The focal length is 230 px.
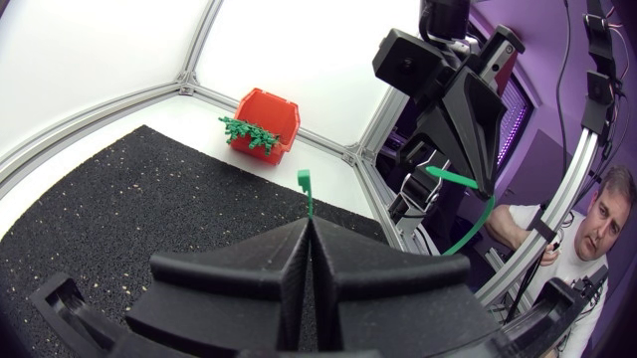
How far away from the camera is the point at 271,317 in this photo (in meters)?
0.032

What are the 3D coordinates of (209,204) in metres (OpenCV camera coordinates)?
(-0.152, 0.064, 0.316)

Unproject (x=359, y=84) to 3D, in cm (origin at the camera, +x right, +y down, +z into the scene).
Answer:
(17.8, -27.7, 75.1)

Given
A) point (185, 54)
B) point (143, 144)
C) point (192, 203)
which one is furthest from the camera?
point (185, 54)

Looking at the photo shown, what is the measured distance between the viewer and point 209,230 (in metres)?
0.274

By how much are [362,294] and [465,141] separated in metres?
0.120

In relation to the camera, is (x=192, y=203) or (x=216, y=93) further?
(x=216, y=93)

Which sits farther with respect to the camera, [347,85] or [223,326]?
[347,85]

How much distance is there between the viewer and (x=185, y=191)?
1.024ft

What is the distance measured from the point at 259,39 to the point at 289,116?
304mm

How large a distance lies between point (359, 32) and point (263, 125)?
1.507 feet

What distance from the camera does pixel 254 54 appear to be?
2.283ft

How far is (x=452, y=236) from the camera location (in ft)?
7.869

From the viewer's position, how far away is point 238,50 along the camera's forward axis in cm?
68.6

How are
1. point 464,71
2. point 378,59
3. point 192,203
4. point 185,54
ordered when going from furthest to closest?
point 185,54 → point 192,203 → point 378,59 → point 464,71

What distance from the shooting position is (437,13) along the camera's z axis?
0.562 ft

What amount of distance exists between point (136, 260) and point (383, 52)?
1.050 feet

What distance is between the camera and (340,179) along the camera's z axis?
0.659 meters

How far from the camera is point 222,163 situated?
42.6 cm

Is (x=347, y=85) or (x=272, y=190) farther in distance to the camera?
(x=347, y=85)

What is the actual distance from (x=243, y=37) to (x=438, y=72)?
0.712 m

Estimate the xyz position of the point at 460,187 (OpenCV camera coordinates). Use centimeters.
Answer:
(83.1, 13.8, 103.9)
